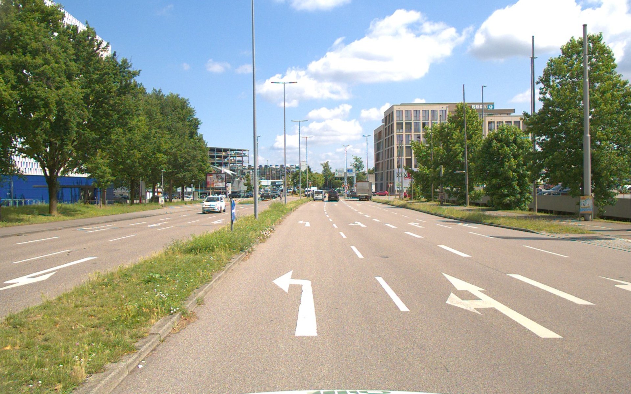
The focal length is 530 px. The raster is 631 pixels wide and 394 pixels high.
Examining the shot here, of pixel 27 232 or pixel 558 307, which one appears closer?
pixel 558 307

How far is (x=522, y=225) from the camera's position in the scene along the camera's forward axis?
1005 inches

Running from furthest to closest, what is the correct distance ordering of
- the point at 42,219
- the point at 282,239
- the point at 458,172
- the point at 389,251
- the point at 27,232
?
the point at 458,172
the point at 42,219
the point at 27,232
the point at 282,239
the point at 389,251

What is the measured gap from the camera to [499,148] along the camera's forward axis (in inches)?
1693

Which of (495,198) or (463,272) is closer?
(463,272)

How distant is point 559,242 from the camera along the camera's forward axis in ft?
60.6

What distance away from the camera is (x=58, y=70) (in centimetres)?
3073

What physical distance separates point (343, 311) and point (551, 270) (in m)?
6.41

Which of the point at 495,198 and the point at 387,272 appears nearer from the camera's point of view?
the point at 387,272

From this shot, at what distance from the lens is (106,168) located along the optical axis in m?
51.8

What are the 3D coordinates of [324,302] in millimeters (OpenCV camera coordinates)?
(55, 1515, 7719)

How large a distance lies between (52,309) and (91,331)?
1187mm

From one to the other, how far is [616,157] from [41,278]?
28114mm

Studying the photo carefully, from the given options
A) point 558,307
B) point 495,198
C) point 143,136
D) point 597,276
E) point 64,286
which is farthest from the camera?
point 143,136

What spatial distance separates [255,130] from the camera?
2600 centimetres

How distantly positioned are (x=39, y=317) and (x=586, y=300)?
758cm

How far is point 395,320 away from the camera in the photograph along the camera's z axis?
6615 millimetres

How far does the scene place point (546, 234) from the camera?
21.7 m

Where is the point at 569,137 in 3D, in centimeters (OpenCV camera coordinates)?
(1407, -302, 3003)

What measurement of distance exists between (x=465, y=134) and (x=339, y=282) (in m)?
49.9

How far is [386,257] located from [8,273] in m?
8.63

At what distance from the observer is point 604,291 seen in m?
8.99

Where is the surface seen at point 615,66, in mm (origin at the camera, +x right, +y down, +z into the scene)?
(16653, -6868, 30023)
